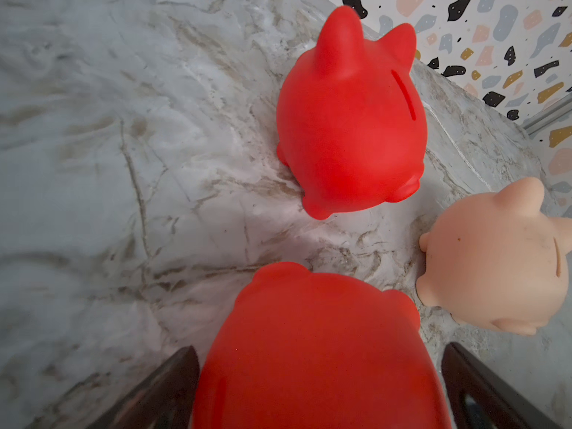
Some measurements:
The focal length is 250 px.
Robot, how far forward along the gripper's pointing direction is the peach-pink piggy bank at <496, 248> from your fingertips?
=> approx. 3.7 inches
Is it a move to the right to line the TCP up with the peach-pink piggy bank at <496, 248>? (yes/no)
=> yes
